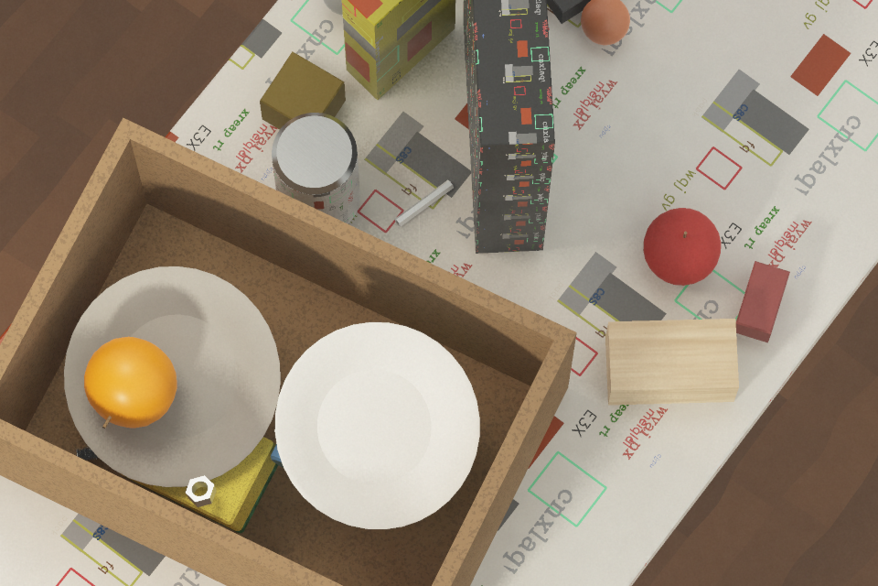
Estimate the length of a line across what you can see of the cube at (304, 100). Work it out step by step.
True size: about 5.1 cm
Edges: (272, 81), (326, 114)
Size in pixels = sqrt((326 - 272)^2 + (114 - 81)^2) = 63 px
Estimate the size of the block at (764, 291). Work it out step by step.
True size: about 5.8 cm
Edges: (750, 337), (772, 266)
Size in pixels = sqrt((772 - 750)^2 + (337 - 266)^2) = 74 px
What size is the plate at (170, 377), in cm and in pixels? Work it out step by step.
True size: about 16.5 cm
Edges: (137, 479), (206, 273)
Size in pixels = sqrt((206 - 137)^2 + (479 - 273)^2) = 217 px
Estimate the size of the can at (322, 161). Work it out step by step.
True size: about 7.2 cm
Edges: (274, 139), (358, 179)
Size in pixels = sqrt((358 - 274)^2 + (179 - 139)^2) = 93 px
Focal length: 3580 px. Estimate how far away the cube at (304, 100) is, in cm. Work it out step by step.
Distance from the camera = focal length * true size / size in pixels = 3580 * 5.1 / 63 = 289.8 cm
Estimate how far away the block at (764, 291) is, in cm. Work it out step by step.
Distance from the camera = focal length * true size / size in pixels = 3580 * 5.8 / 74 = 280.6 cm
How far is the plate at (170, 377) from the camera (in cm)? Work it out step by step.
Distance from the camera = focal length * true size / size in pixels = 3580 * 16.5 / 217 = 272.2 cm
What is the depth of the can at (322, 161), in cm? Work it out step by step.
Distance from the camera = focal length * true size / size in pixels = 3580 * 7.2 / 93 = 277.2 cm
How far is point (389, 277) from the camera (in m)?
2.718
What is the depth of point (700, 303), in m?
2.843
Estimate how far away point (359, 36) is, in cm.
277.5
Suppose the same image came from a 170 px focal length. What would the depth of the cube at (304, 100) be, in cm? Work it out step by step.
Distance from the camera = focal length * true size / size in pixels = 170 * 5.1 / 63 = 13.8 cm
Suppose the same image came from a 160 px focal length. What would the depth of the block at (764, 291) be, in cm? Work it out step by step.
Distance from the camera = focal length * true size / size in pixels = 160 * 5.8 / 74 = 12.5 cm
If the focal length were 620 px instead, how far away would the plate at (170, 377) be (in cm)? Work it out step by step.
Distance from the camera = focal length * true size / size in pixels = 620 * 16.5 / 217 = 47.1 cm
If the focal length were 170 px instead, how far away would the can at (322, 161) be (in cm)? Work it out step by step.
Distance from the camera = focal length * true size / size in pixels = 170 * 7.2 / 93 = 13.2 cm
